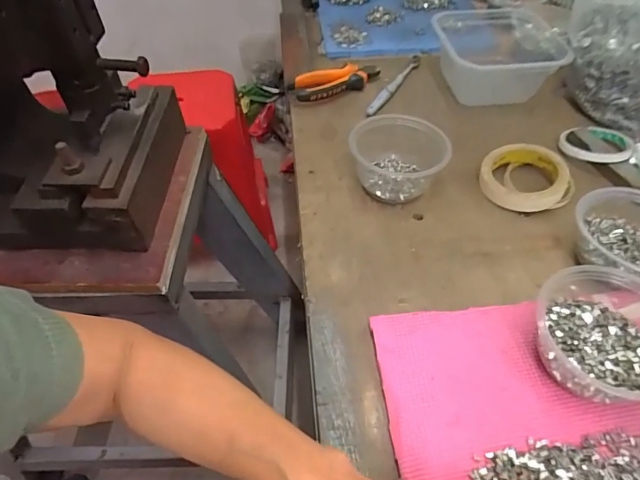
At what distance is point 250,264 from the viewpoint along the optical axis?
37.71 inches

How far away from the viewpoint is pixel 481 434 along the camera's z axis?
0.349m

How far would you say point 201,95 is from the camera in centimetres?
112.3

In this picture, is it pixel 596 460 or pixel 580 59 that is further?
pixel 580 59

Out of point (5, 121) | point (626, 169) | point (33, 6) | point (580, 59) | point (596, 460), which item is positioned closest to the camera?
point (596, 460)

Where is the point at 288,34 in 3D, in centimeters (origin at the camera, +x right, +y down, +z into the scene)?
(-5.5, -36.8, 78.8)

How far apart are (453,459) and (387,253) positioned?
214 mm

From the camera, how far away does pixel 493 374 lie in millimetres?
380

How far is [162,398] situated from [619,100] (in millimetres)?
662

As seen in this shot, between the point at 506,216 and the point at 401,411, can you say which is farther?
the point at 506,216

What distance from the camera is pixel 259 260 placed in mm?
943

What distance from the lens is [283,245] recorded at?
135.0 centimetres

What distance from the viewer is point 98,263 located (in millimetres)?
520

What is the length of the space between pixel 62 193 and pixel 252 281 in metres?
0.586

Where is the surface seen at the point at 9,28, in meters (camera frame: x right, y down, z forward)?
(-0.259, -0.177, 0.374)

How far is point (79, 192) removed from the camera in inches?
18.83

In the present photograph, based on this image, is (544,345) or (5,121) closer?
(544,345)

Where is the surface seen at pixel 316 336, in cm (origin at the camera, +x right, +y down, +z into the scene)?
(-0.3, 9.2, 41.9)

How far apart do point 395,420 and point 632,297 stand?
0.273 meters

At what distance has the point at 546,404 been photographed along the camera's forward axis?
1.193ft

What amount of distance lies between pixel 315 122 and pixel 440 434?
0.448 m

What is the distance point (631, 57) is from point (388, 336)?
20.89 inches

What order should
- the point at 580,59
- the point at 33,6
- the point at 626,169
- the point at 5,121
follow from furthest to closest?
the point at 580,59
the point at 626,169
the point at 5,121
the point at 33,6
